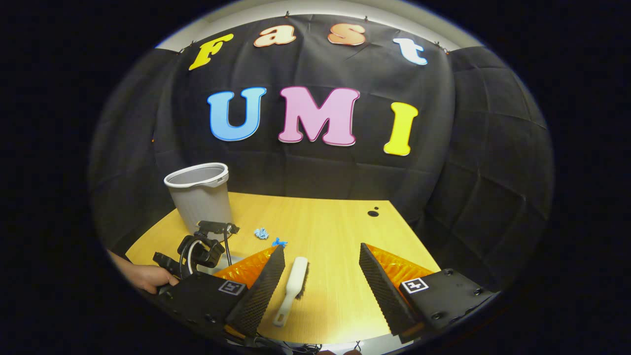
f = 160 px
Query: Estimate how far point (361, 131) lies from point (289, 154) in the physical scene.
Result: 336 mm
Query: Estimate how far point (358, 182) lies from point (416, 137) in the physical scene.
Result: 396 mm
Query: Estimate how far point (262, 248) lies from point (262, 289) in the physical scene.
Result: 417 mm
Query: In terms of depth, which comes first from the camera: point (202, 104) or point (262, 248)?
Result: point (262, 248)
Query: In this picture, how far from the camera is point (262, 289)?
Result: 75 mm
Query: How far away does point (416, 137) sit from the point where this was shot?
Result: 631 mm
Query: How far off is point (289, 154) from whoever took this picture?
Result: 678 mm
